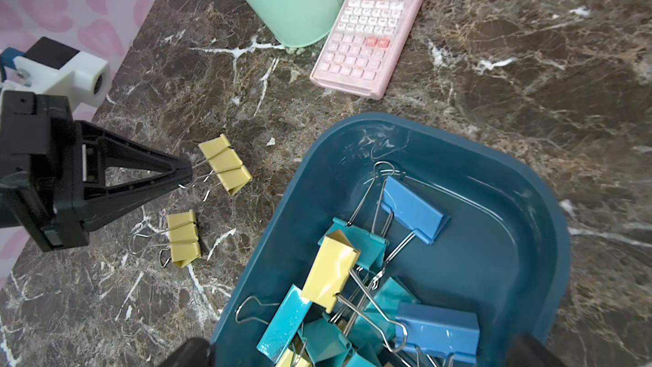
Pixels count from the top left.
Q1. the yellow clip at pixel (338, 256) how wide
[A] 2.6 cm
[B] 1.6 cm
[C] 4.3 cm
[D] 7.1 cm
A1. A

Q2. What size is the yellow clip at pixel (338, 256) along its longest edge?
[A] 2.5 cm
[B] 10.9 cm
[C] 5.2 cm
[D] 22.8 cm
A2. C

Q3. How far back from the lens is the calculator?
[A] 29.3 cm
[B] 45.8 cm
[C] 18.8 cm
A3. A

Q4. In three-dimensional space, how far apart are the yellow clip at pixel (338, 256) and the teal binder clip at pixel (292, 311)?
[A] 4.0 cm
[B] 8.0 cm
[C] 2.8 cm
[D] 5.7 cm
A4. D

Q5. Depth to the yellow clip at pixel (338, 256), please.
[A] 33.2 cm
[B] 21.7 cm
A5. B

